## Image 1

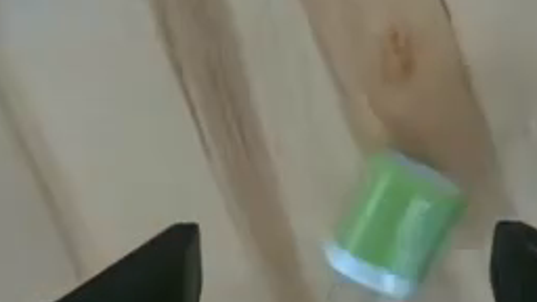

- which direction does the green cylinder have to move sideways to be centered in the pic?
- left
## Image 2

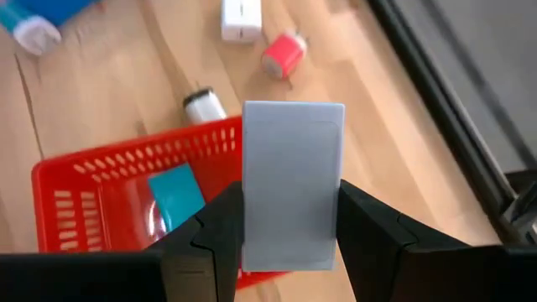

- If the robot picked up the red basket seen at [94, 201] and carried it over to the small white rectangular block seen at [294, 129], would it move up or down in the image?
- up
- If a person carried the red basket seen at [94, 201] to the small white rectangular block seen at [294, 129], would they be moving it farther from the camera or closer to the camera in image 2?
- closer
